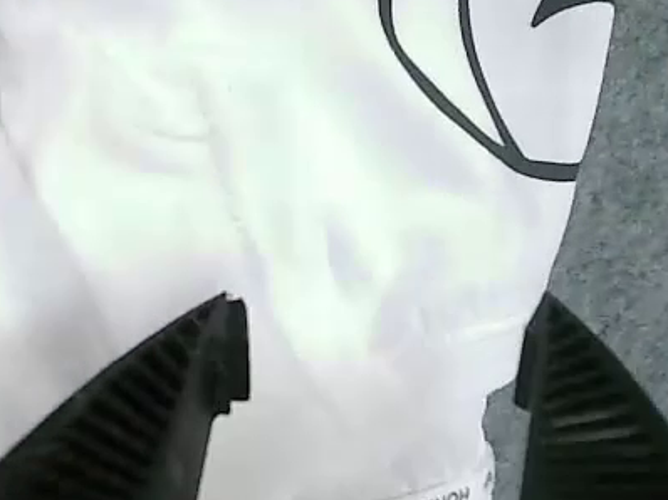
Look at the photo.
**Please tell me the depth of the spot at pixel (x=564, y=291) as seen from the camera. (Unit: mm) Digits only.**
239

**Give me the depth of the spot at pixel (x=78, y=406). (Unit: mm) Digits only.**
100

**Quick one: depth of the spot at pixel (x=611, y=296), in mm? Digits only.**
249

